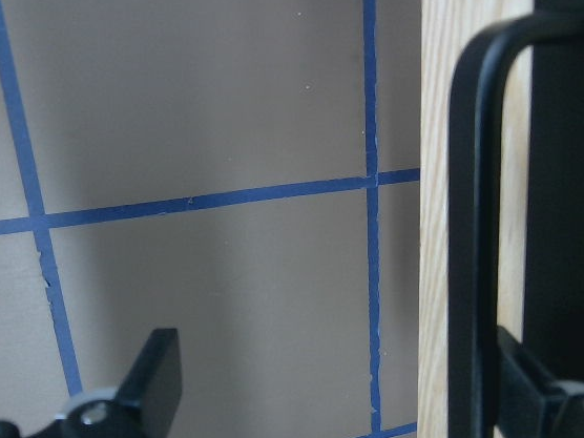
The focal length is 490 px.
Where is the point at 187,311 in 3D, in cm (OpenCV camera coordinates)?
(-7.9, 7.0, 37.3)

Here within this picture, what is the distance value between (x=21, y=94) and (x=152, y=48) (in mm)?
86

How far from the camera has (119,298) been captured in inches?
14.04

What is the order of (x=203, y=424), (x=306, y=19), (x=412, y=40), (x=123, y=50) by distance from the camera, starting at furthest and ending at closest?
(x=203, y=424)
(x=412, y=40)
(x=306, y=19)
(x=123, y=50)

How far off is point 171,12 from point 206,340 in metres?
0.238

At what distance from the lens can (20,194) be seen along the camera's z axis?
1.056 ft

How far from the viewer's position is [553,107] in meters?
0.132

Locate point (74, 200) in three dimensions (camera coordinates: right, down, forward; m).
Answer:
(-0.147, -0.013, 0.331)

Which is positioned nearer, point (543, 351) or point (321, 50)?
point (543, 351)

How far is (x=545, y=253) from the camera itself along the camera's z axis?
0.464ft

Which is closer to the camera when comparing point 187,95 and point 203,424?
point 187,95

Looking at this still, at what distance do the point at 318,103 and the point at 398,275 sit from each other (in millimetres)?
159

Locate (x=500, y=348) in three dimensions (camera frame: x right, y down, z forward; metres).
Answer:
(0.054, 0.034, 0.128)

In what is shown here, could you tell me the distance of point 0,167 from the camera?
0.315 m

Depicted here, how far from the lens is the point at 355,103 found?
0.364 m

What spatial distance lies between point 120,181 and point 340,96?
16.8cm

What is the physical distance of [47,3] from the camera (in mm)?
298

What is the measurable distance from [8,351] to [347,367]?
0.858 feet

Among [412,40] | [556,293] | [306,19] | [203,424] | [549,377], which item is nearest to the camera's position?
[549,377]

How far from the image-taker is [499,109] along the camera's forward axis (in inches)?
4.36

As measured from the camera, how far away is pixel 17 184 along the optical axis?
0.320 meters

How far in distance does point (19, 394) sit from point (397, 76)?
36.3 centimetres

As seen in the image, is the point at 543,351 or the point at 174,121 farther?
the point at 174,121
